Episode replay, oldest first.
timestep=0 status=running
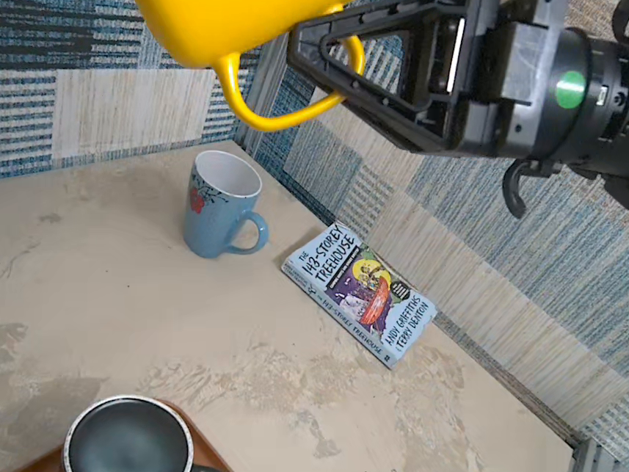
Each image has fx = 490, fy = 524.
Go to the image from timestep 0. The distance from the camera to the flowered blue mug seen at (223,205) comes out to 557 mm.
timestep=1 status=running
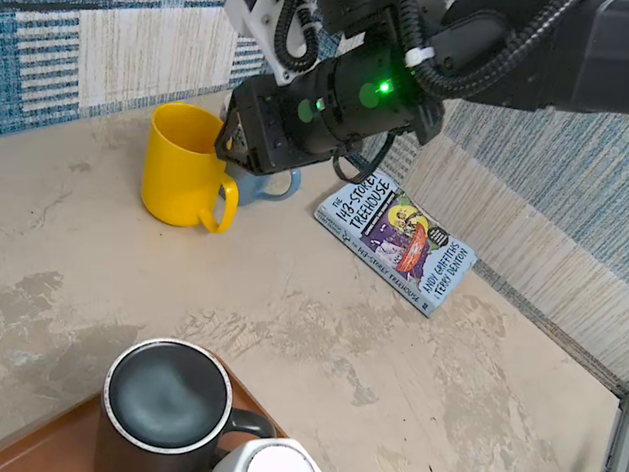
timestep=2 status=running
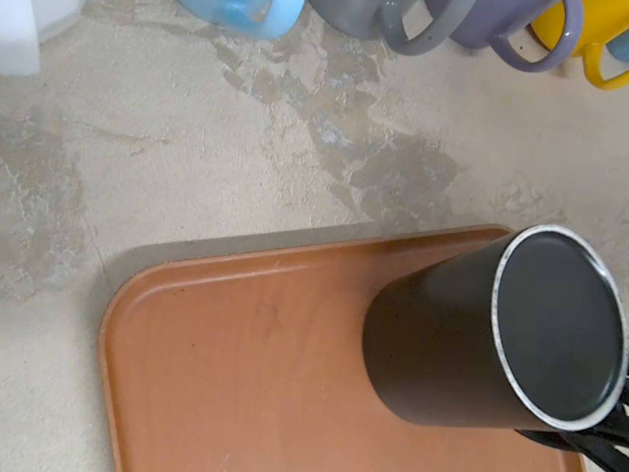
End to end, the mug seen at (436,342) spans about 122 mm.
